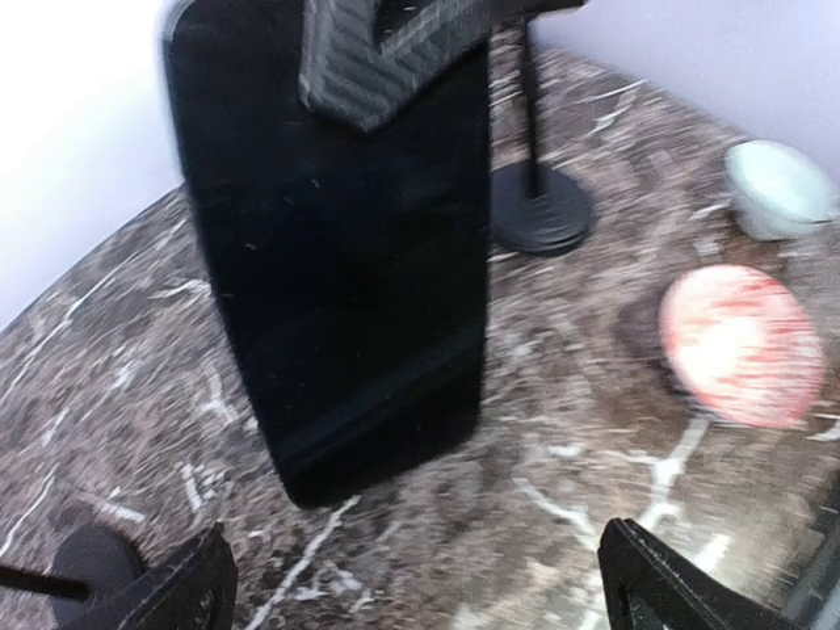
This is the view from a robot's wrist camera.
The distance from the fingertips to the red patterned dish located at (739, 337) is 0.300 meters.
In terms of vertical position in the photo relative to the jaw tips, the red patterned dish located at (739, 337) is further up.
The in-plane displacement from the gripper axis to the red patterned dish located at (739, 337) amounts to 0.238 meters to the right and 0.036 meters down.
